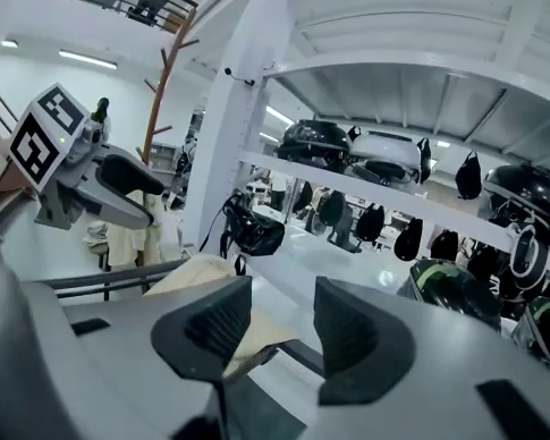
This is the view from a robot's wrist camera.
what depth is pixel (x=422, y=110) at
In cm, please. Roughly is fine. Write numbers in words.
Fifty-two centimetres.
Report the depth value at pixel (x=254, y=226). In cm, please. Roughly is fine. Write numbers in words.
Seventy centimetres.
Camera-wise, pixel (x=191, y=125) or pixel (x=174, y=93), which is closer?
Pixel (x=174, y=93).
